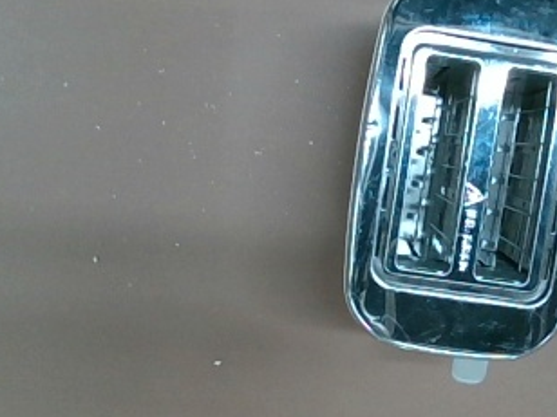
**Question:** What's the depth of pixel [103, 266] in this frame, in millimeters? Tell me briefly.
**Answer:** From the lens, pixel [103, 266] is about 659 mm away.

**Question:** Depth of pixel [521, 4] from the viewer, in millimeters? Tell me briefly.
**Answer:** The camera sees pixel [521, 4] at a depth of 424 mm.

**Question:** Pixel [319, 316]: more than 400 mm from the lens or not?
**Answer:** Yes

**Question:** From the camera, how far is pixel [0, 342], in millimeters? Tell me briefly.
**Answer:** Seen from the camera, pixel [0, 342] lies at a depth of 675 mm.

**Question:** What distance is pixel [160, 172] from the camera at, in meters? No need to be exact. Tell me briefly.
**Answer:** The estimated depth of pixel [160, 172] from the camera is 0.65 m.

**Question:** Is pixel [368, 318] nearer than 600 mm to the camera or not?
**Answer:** Yes

